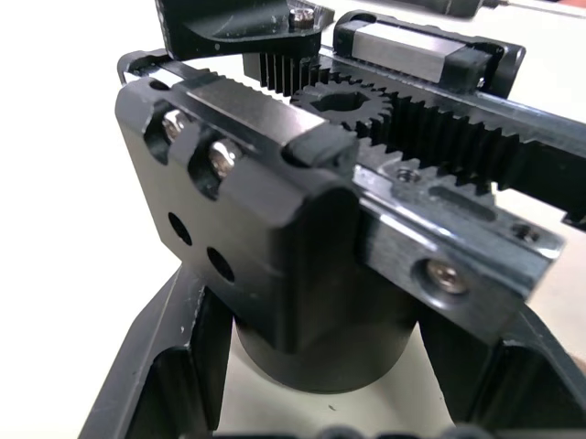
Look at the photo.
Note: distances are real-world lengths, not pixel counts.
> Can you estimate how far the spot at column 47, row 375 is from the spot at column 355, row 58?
About 10.0cm
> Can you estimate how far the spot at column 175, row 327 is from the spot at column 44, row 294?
About 6.5cm
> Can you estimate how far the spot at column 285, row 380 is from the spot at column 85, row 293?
About 6.2cm
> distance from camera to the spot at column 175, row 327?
About 6.0cm
